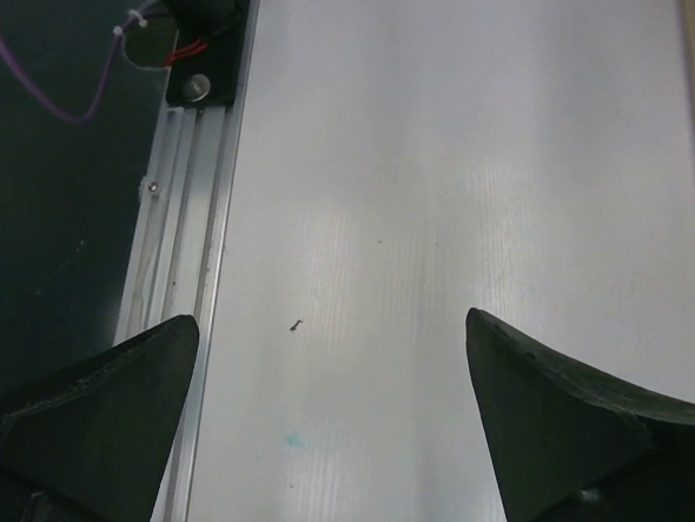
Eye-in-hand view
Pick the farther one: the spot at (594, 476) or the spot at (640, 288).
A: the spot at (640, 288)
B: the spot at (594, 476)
A
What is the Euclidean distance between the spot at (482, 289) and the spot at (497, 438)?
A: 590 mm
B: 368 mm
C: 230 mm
C
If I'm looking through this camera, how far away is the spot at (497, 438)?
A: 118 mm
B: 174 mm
A
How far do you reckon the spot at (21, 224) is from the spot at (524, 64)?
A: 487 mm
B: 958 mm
A
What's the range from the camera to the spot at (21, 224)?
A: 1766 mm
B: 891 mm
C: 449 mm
C
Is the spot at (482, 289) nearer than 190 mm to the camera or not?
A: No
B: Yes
A
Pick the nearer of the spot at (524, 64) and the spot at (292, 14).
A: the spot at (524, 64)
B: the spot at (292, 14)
A
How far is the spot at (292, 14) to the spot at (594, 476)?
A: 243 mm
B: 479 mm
B
